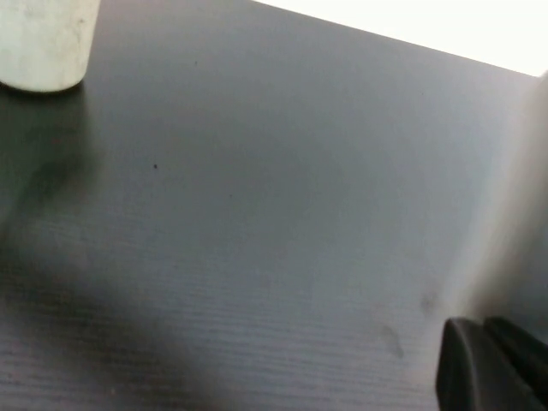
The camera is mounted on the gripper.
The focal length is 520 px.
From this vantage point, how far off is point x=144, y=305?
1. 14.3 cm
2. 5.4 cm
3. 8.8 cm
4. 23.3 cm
4.
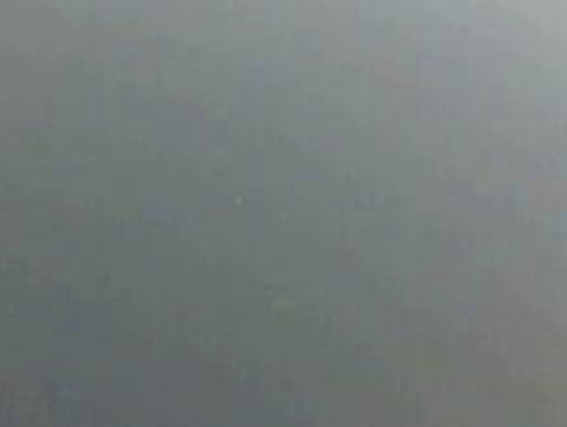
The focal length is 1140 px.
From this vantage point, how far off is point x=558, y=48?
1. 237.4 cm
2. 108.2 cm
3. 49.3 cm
3.
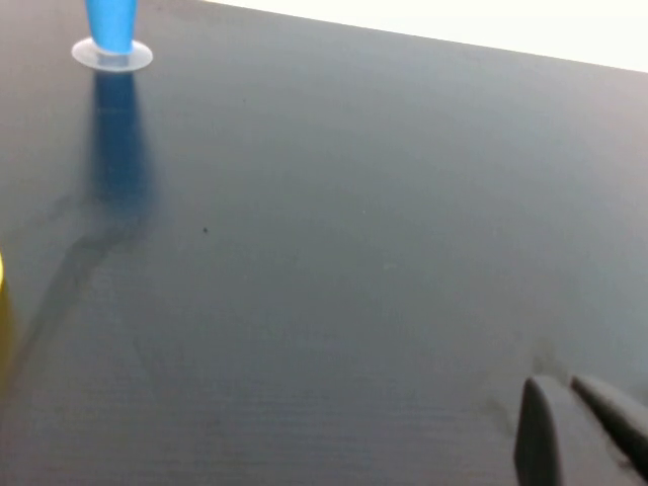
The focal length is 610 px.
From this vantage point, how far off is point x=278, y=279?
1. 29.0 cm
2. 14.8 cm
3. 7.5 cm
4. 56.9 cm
1.
